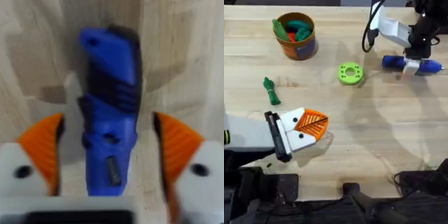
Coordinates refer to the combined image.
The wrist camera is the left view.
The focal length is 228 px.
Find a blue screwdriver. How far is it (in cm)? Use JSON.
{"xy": [109, 56], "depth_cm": 17.6}
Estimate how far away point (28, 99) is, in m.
0.215
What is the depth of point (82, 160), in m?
0.287
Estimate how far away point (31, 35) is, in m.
0.177
